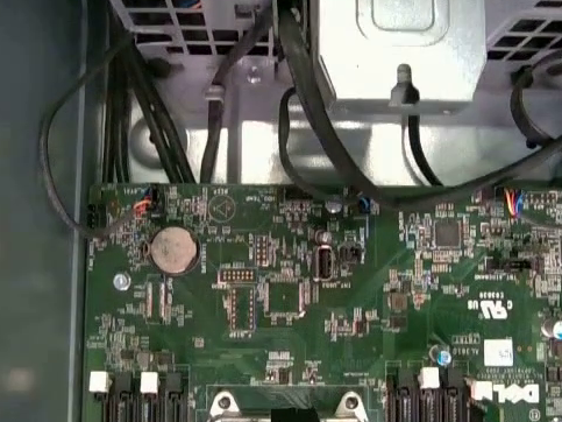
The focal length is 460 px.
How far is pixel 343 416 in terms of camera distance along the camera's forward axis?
19.6 cm

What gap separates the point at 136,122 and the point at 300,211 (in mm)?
93

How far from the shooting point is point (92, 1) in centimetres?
21.2

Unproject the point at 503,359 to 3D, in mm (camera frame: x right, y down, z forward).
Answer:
(99, 66, 204)

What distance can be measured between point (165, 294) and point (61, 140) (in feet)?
0.253

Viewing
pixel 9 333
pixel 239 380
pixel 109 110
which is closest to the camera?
pixel 9 333

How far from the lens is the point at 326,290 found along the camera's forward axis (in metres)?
0.205

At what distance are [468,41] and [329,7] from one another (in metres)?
0.041

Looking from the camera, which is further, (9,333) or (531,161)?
(531,161)

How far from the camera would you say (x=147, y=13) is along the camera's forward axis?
187 mm

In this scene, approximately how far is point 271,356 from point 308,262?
0.044 m

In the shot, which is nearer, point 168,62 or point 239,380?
point 239,380

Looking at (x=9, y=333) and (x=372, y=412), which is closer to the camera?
(x=9, y=333)

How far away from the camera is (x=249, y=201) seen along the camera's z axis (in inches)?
8.24

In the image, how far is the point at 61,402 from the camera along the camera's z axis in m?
0.181

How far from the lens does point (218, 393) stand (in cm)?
19.8

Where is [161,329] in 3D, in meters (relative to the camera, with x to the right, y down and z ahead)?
(-0.053, 0.052, 0.200)

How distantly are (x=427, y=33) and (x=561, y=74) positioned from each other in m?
0.144

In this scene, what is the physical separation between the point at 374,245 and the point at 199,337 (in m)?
0.088

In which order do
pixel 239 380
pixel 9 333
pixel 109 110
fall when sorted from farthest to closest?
1. pixel 109 110
2. pixel 239 380
3. pixel 9 333

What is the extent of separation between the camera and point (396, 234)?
0.689ft

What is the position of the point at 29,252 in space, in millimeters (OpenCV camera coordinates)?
(-89, 15, 159)

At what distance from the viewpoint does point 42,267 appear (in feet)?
0.550
